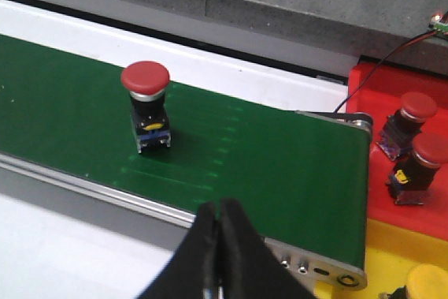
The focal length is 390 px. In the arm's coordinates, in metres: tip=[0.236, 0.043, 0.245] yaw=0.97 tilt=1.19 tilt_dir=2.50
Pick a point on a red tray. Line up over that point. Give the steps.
Red tray: at (442, 218)
Where the gripper would land: below the image
Gap right in the image: about 0.242 m
Gap up in the image: about 0.167 m
Image right, in the arm's axes = (cos(yaw), sin(yaw)) = (cos(0.97), sin(0.97)) = (0.565, 0.825)
Image up, in the arm's axes = (-sin(yaw), cos(yaw)) = (-0.825, 0.565)
Move = gap right * image right + gap up * image up = 0.242 * (0.565, 0.825) + 0.167 * (-0.825, 0.565) = (-0.001, 0.294) m
Target = tip + move = (0.236, 0.043) + (-0.001, 0.294) = (0.235, 0.337) m
Length of the move = sqrt((-0.001)^2 + 0.294^2) = 0.294 m
Already lined up (within 0.02 m)? 0.294 >= 0.02, so no
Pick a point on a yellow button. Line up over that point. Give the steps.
Yellow button: at (434, 294)
Where the gripper would land: below the image
Gap right in the image: about 0.155 m
Gap up in the image: about 0.055 m
Image right, in the arm's axes = (cos(yaw), sin(yaw)) = (cos(0.97), sin(0.97)) = (0.565, 0.825)
Image up, in the arm's axes = (-sin(yaw), cos(yaw)) = (-0.825, 0.565)
Move = gap right * image right + gap up * image up = 0.155 * (0.565, 0.825) + 0.055 * (-0.825, 0.565) = (0.042, 0.159) m
Target = tip + move = (0.236, 0.043) + (0.042, 0.159) = (0.278, 0.202) m
Length of the move = sqrt(0.042^2 + 0.159^2) = 0.164 m
Already lined up (within 0.02 m)? 0.164 >= 0.02, so no
